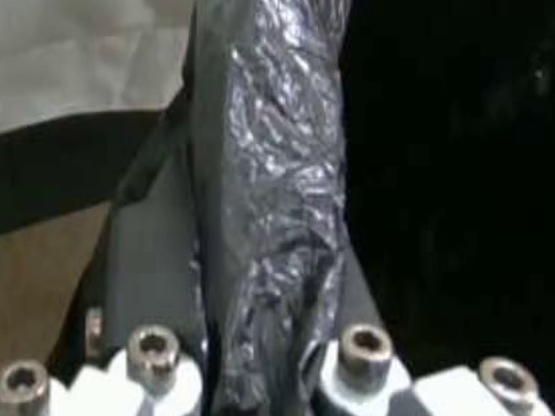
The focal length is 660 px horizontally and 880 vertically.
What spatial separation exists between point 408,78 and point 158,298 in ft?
0.416

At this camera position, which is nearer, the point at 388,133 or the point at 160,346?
the point at 160,346

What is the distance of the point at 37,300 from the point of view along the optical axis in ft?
1.848

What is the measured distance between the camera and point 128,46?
0.230m

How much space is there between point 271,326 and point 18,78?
0.147 m

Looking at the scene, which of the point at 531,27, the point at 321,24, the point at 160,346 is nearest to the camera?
the point at 160,346

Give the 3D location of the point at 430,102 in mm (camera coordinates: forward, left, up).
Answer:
(213, -45, 24)

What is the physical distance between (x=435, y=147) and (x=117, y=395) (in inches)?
6.47

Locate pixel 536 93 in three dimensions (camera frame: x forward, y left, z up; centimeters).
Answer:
(21.6, -7.7, 2.6)

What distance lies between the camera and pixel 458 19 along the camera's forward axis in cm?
19.2

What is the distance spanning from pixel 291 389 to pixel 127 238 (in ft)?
0.114

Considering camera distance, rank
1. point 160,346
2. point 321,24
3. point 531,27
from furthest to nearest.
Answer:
1. point 531,27
2. point 321,24
3. point 160,346

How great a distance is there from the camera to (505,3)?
0.194 metres

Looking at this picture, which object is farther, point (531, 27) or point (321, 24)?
point (531, 27)

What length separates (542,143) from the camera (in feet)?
0.740

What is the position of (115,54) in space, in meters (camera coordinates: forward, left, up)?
(0.229, 0.058, 0.041)

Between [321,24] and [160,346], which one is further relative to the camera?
[321,24]

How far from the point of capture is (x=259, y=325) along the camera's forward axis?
9.0 cm

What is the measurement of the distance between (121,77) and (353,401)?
176 millimetres

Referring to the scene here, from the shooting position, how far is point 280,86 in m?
0.103

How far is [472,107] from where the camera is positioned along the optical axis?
0.713 ft

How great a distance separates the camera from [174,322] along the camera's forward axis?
93 millimetres

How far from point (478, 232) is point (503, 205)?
1.1 cm
